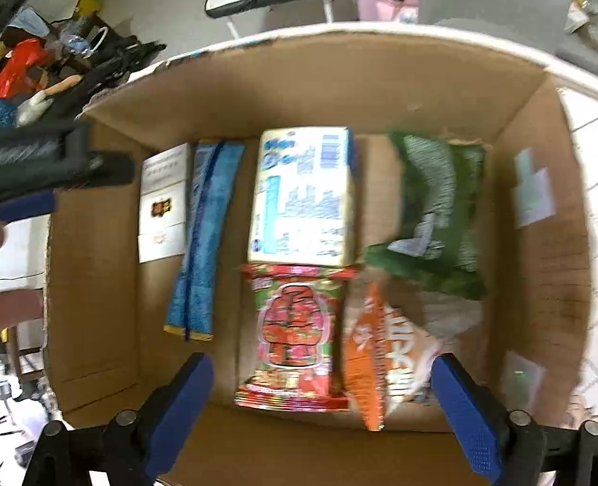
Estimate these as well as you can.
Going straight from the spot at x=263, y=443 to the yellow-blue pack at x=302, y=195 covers 18cm.
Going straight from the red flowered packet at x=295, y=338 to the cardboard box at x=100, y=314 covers 19cm.
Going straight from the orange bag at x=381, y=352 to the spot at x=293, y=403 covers 9cm.
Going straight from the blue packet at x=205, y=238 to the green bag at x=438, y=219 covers 18cm.
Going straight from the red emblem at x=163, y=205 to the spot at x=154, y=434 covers 23cm.
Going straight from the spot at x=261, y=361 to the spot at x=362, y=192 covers 15cm.
